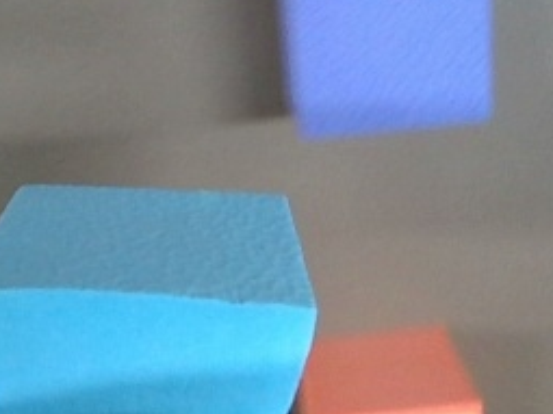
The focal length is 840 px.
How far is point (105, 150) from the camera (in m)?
0.33
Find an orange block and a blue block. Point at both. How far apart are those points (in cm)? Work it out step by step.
Orange block: pixel (391, 412), depth ≈ 30.9 cm
Blue block: pixel (387, 11), depth ≈ 25.1 cm
Offset in the image plane ≈ 13.9 cm
Depth offset = 30.9 - 25.1 = 5.8 cm
Distance = √(offset in the image plane² + depth offset²) = √(13.9² + 5.8²) = 15.1 cm
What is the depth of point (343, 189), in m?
0.34
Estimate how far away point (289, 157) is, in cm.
33.3
